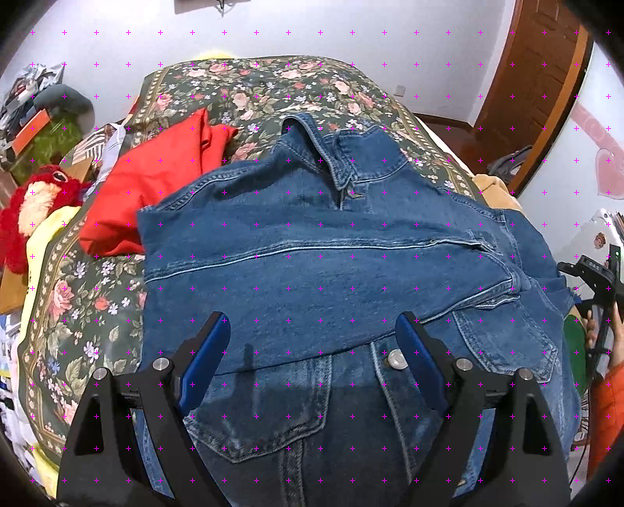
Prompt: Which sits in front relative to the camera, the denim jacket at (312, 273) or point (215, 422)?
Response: point (215, 422)

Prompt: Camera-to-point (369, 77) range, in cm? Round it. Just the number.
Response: 123

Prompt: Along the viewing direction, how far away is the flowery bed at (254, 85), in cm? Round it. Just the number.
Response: 48

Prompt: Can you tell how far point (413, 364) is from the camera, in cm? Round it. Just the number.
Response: 8

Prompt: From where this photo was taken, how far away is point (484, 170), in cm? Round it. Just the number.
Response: 130

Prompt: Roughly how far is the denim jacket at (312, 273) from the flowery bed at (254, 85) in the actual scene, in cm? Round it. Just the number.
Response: 53

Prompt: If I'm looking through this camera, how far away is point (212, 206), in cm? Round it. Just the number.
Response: 25

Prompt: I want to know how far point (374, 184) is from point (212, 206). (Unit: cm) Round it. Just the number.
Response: 20

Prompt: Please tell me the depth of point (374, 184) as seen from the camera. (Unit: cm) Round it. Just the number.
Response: 29

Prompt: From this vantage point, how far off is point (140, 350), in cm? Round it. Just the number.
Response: 19

